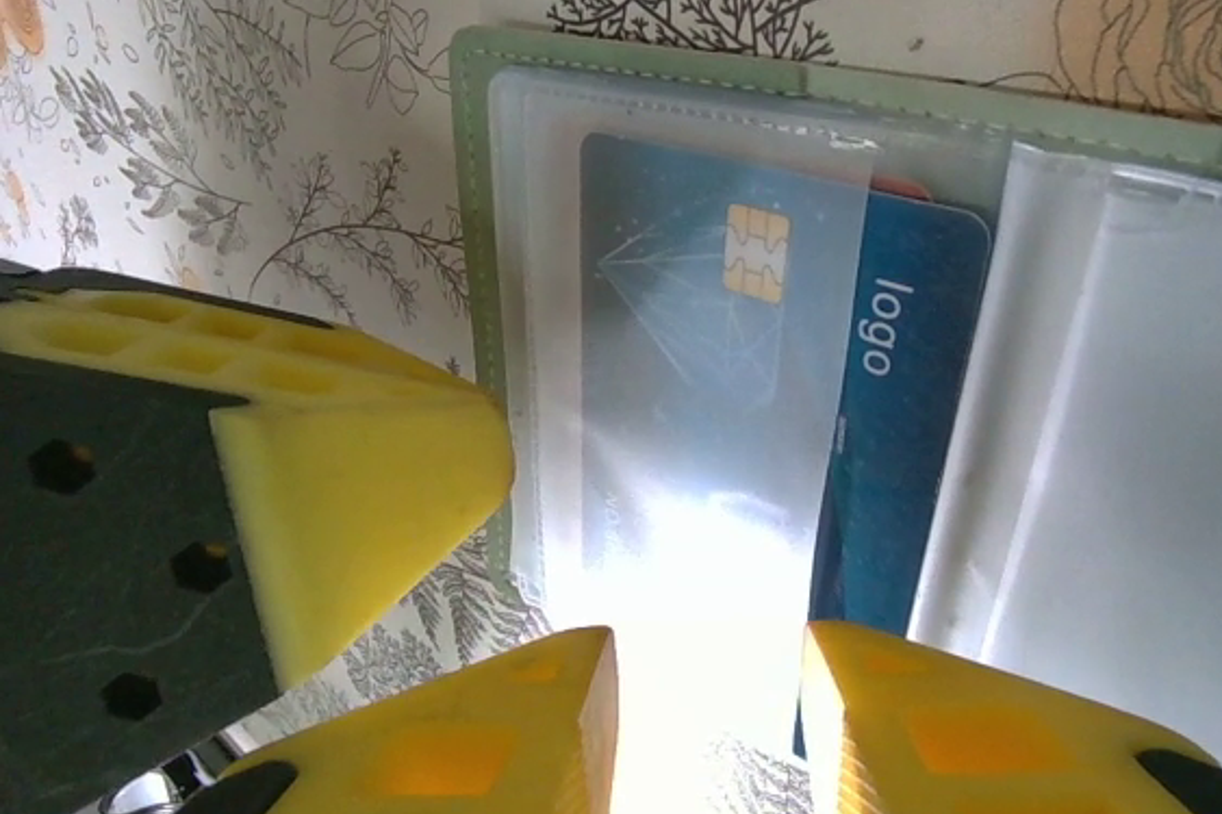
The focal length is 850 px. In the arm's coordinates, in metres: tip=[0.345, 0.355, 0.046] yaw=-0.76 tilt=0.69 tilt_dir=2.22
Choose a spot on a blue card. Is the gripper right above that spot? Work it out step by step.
Blue card: pixel (890, 389)
Where the gripper would land: (842, 549)
Offset right in the picture ≈ 0.006 m
Offset up in the picture ≈ 0.025 m
Picture right, in the arm's axes = (cos(yaw), sin(yaw)) = (cos(-0.76), sin(-0.76)) = (0.725, -0.689)
Picture up, in the arm's axes = (-sin(yaw), cos(yaw)) = (0.689, 0.725)
Move = offset right × picture right + offset up × picture up = 0.006 × (0.725, -0.689) + 0.025 × (0.689, 0.725) = (0.022, 0.014) m
New position = tip + move = (0.345, 0.355) + (0.022, 0.014) = (0.367, 0.369) m
Length of the move = √(0.022² + 0.014²) = 0.026 m
Lined up (within 0.02 m)? 0.026 ≥ 0.02, so no
